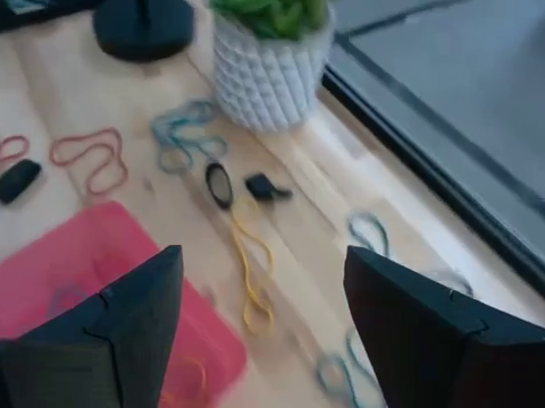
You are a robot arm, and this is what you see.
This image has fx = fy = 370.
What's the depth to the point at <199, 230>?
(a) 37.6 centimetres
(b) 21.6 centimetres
a
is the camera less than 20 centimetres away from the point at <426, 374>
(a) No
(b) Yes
b
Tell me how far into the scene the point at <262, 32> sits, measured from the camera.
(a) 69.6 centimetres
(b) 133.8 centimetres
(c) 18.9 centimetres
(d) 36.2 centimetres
d
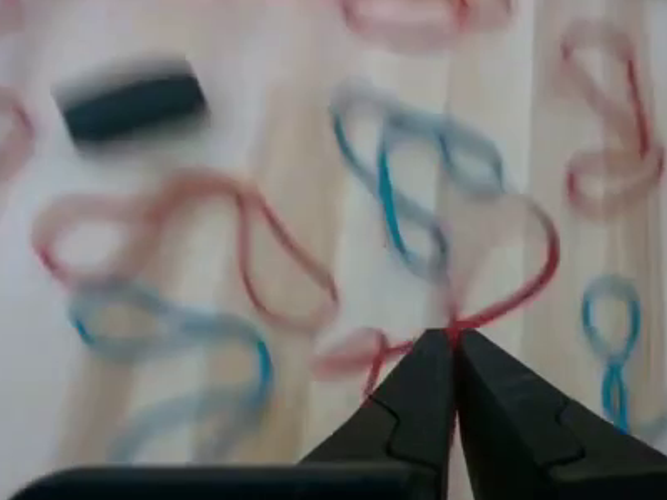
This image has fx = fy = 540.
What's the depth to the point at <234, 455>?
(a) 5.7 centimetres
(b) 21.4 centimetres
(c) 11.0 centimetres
b
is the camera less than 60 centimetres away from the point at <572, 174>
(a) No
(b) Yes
b
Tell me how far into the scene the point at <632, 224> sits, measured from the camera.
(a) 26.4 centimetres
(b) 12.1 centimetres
a
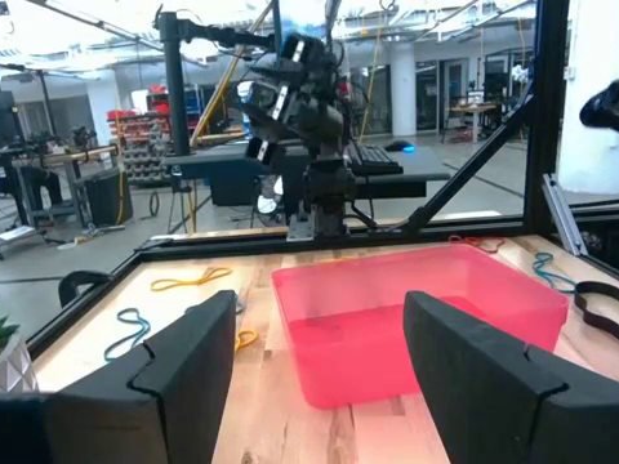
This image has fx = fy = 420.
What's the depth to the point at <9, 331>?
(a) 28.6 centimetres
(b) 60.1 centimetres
a
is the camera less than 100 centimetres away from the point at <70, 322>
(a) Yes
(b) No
a
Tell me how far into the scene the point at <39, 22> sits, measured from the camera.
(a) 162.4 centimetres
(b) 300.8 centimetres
b
